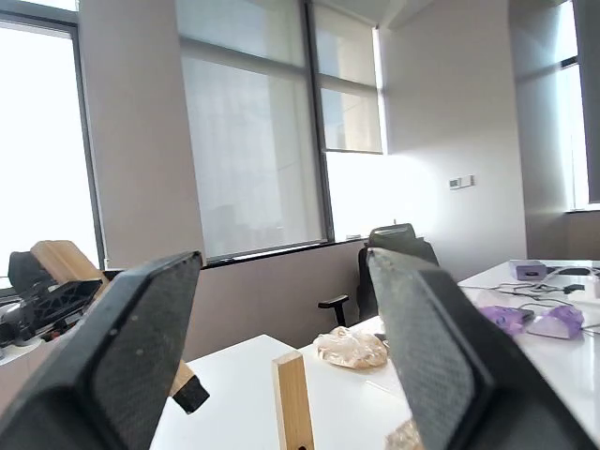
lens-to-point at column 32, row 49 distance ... 1284 millimetres.
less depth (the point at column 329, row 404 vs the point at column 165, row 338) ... The point at column 165, row 338.
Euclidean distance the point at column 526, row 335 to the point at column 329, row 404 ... 590 millimetres.
